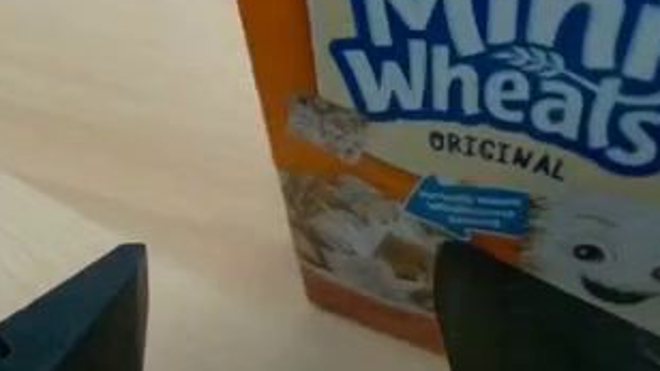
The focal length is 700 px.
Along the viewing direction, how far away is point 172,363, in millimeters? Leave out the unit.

148

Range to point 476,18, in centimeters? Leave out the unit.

8.2

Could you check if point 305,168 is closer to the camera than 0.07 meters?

No

